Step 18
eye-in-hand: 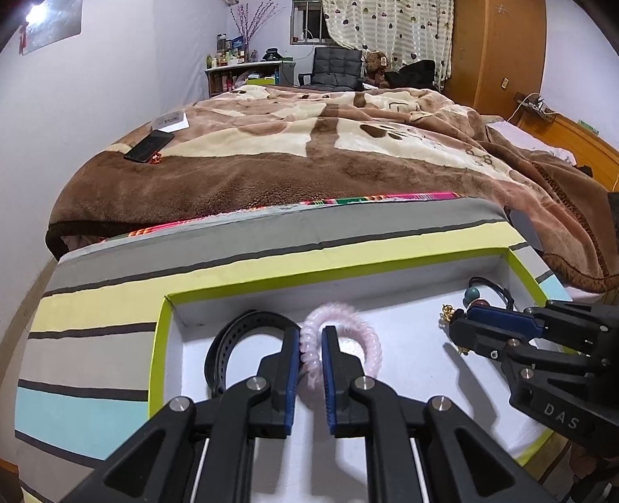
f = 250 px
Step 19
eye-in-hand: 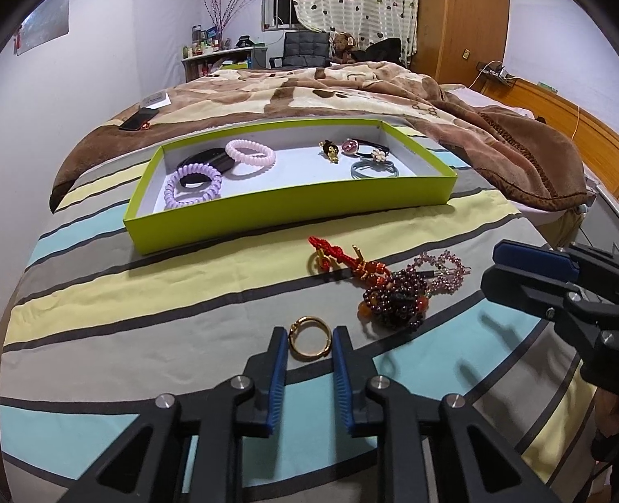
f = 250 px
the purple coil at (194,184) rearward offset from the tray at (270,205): 2.3 in.
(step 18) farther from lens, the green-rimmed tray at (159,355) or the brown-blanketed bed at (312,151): The brown-blanketed bed.
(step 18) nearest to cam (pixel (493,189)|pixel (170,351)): Pixel (170,351).
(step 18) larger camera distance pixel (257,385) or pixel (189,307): Pixel (189,307).
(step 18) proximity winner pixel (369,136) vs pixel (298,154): Pixel (298,154).
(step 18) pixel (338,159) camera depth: 19.5 in.
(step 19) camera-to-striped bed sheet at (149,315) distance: 5.0 in.
